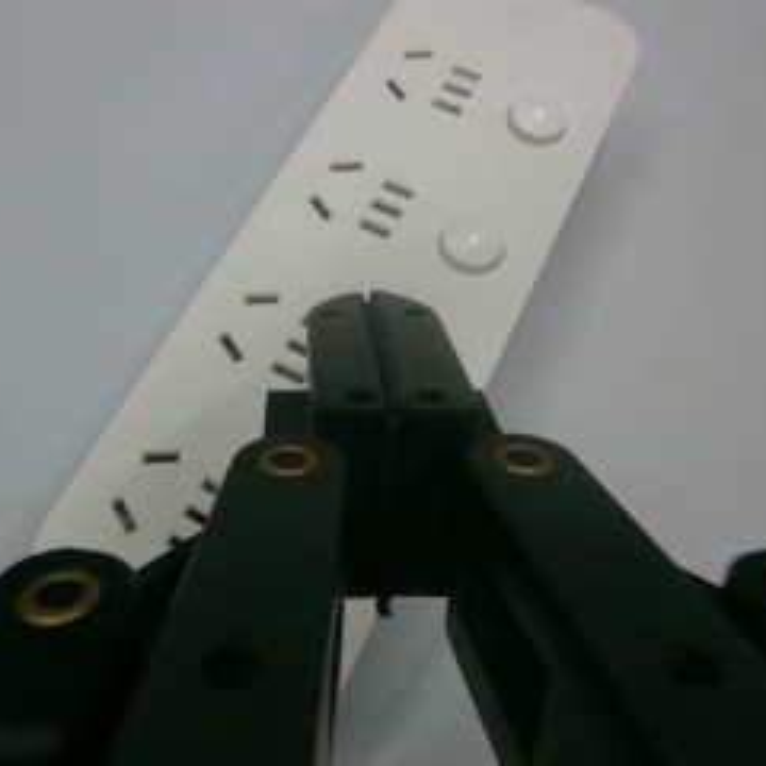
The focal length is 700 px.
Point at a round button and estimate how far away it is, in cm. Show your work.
Location: (473, 240)
Edge pixels: (442, 245), (502, 245)
Span in the image = 502 - 442 = 60 px
True span ≈ 1.4 cm
Depth = focal length × true span / span in the image = 700 × 1.4 / 60 = 16.3 cm
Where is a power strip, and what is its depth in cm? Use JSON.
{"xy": [416, 199], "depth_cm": 17.4}
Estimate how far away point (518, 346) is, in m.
0.190
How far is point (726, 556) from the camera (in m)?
0.166
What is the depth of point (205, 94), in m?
0.229
